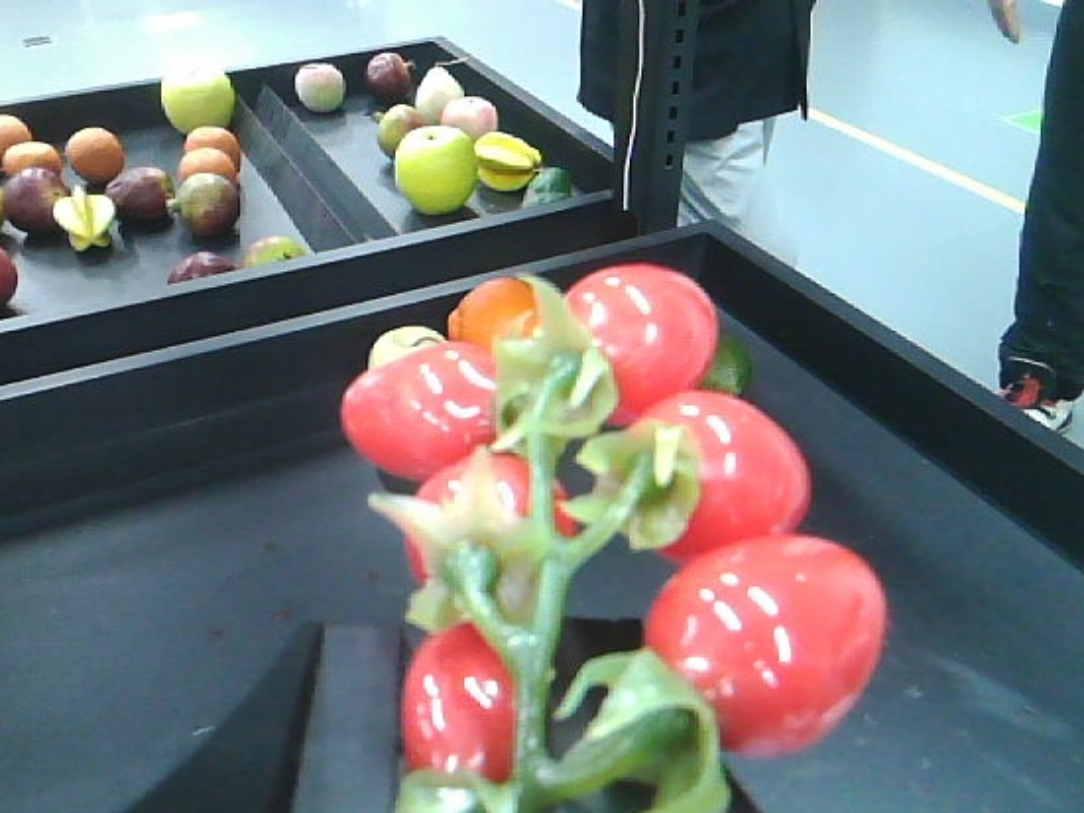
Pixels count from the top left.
Does the large bumpy green fruit near (437, 166) stretch wider than 0.05 m? (yes/no) Answer: Yes
